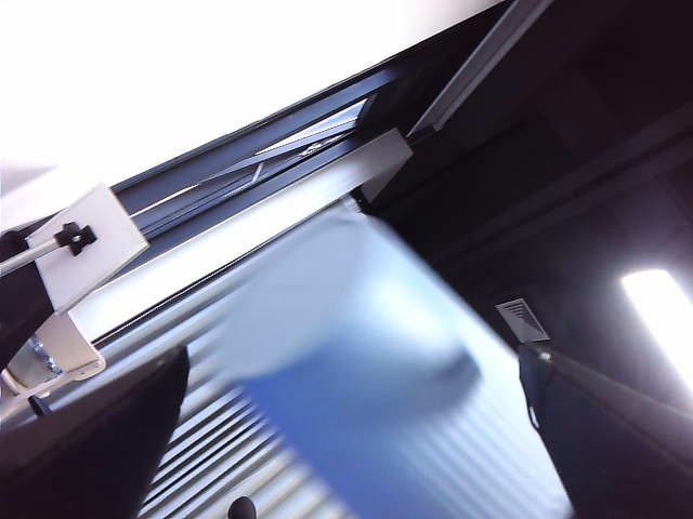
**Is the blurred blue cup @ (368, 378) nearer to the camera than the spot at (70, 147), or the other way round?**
the blurred blue cup @ (368, 378)

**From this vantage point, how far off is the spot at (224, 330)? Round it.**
17 centimeters

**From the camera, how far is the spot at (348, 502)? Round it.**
14 centimeters

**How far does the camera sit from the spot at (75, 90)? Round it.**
96 centimeters

